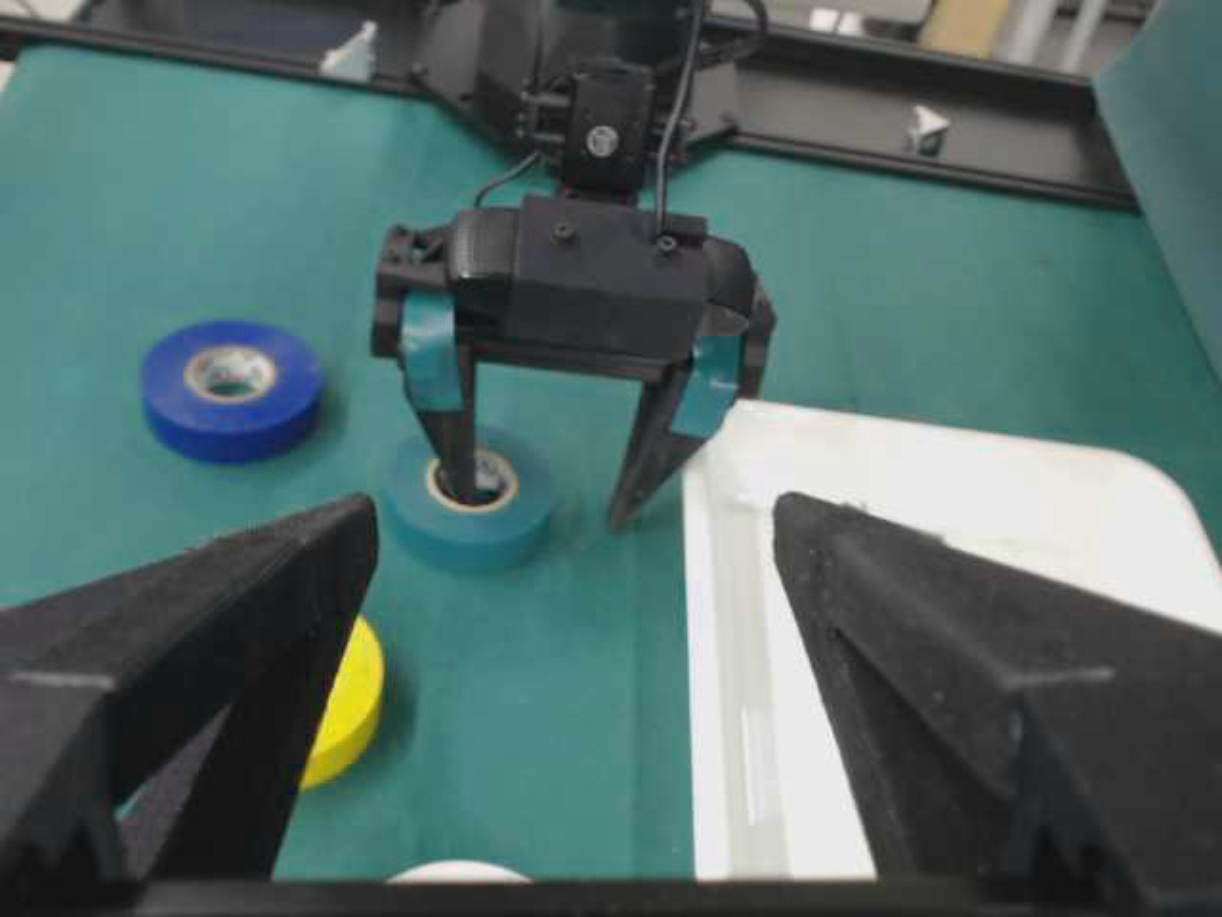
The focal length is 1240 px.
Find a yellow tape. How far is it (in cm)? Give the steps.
Location: (354, 705)
Edge pixels: (330, 779), (376, 641)
Span in the image = sqrt((376 - 330)^2 + (779 - 641)^2) = 145 px
True span: about 4.8 cm
Distance = focal length * true span / span in the image = 1240 * 4.8 / 145 = 41.0 cm
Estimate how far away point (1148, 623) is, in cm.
9.9
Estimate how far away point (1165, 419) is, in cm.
63.4
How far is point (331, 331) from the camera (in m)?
0.577
